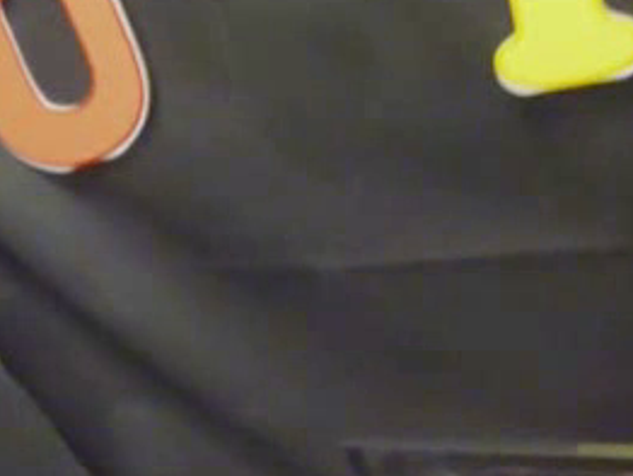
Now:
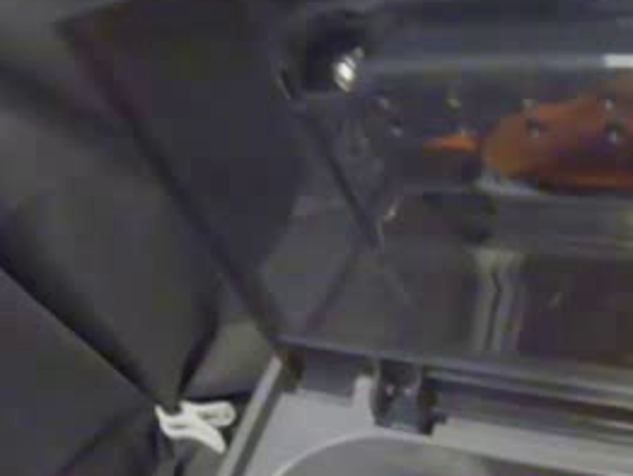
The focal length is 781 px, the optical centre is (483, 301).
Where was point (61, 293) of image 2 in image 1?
out of view
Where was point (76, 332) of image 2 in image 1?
out of view
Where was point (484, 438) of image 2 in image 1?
out of view
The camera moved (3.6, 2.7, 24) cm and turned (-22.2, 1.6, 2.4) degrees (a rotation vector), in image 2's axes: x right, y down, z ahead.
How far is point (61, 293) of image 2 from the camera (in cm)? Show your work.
Match in image 1: out of view, so can't triangulate
Depth by eye ≈ 83.9 cm
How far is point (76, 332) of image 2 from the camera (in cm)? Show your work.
Match in image 1: out of view, so can't triangulate
Depth by eye ≈ 89.2 cm
